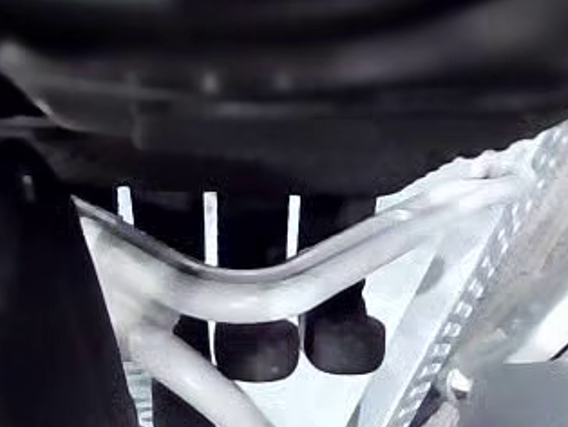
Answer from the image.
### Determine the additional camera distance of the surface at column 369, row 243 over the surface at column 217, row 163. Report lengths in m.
0.037 meters

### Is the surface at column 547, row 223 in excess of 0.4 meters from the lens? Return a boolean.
true

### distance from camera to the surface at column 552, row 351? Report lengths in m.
0.264 meters

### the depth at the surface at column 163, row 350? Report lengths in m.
0.096 meters

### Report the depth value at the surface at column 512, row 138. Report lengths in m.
0.068 meters

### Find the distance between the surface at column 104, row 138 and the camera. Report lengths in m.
0.062 meters

